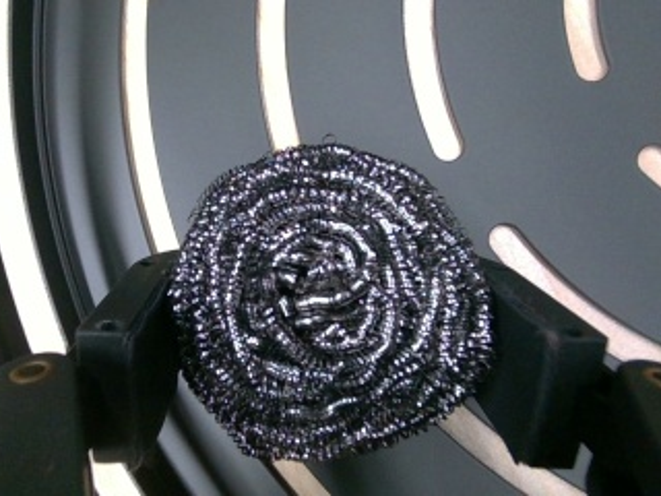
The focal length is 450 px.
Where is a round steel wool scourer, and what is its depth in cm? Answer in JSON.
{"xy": [331, 300], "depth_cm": 6.6}
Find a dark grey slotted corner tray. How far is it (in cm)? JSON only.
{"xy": [544, 176], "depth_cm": 11.5}
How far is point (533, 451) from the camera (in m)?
0.07
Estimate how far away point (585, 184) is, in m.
0.11
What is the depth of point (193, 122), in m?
0.13
